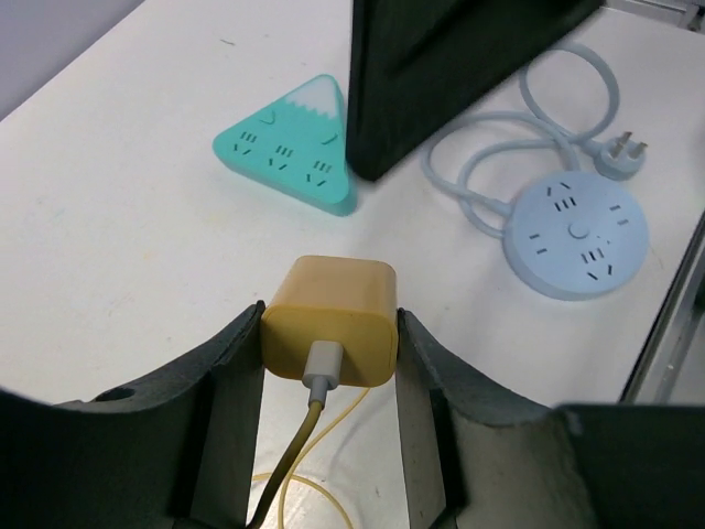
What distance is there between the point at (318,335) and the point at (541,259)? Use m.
0.254
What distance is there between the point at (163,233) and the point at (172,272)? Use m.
0.046
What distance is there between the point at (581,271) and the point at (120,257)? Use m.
0.404
